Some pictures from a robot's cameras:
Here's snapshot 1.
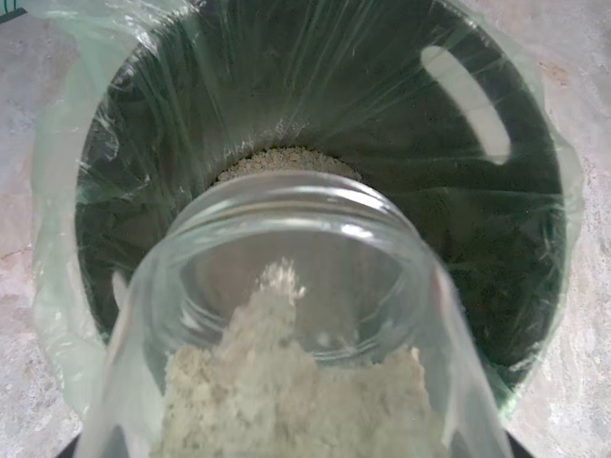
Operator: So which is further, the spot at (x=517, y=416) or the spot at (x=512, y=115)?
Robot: the spot at (x=517, y=416)
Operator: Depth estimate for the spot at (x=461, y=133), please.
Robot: 214 mm
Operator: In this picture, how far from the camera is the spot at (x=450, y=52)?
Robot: 196 mm
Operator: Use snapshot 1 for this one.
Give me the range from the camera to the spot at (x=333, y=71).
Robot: 243 mm
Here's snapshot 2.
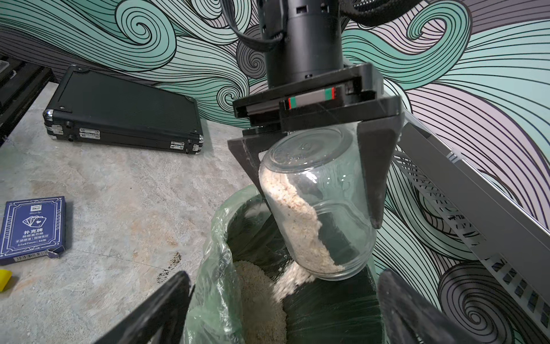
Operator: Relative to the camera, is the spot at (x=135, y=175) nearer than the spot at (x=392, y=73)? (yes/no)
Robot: yes
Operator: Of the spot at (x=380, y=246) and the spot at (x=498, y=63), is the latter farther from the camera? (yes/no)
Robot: no
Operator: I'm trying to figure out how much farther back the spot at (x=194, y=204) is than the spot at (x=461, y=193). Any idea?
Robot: 202 mm
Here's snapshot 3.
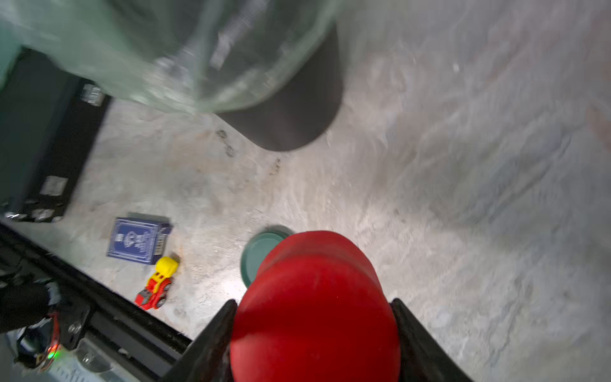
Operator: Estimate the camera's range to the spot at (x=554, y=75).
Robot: 278 mm
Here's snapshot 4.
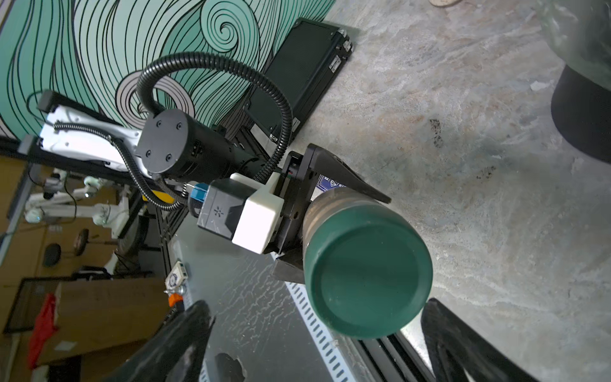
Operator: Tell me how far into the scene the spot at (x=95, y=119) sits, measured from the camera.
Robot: 284 mm
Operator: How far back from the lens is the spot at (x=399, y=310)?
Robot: 129 mm
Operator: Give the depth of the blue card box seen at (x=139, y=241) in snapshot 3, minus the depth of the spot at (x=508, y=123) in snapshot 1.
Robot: 146 mm
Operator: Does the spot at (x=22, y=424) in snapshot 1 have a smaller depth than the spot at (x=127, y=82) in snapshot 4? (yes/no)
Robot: yes
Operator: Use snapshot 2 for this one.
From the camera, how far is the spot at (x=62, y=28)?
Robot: 469 mm
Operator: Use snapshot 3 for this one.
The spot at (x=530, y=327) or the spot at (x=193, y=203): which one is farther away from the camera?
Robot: the spot at (x=193, y=203)
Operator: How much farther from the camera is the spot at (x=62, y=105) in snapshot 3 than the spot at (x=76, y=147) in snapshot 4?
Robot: 107 mm
